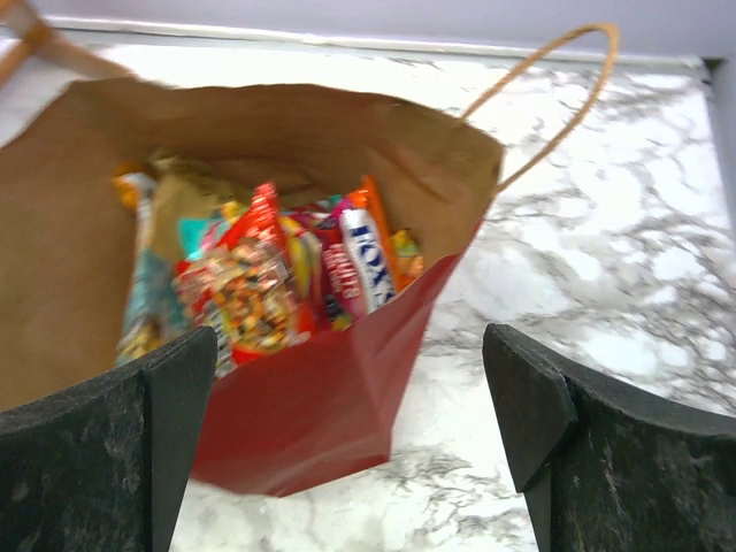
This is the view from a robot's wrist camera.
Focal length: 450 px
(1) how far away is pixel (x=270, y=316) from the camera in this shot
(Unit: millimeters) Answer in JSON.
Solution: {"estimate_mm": 259}
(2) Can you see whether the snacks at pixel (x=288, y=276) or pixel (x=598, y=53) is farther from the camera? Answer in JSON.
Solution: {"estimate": "pixel (x=598, y=53)"}
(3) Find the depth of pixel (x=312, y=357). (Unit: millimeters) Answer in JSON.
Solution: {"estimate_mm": 222}
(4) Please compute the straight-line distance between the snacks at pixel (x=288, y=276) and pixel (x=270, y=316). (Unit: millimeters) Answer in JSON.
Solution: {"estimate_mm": 25}
